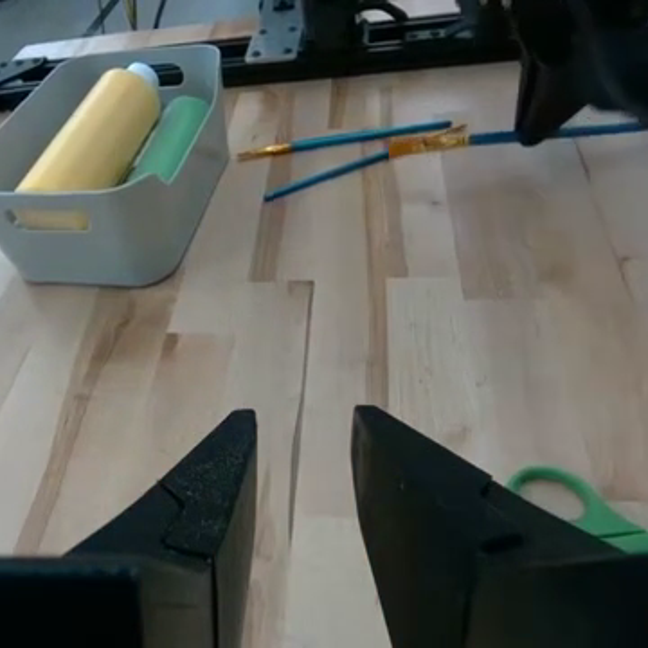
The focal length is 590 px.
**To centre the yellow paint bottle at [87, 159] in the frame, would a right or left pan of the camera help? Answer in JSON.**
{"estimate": "left"}

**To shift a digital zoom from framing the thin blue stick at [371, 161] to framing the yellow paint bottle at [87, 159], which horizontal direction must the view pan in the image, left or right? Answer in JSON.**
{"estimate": "left"}

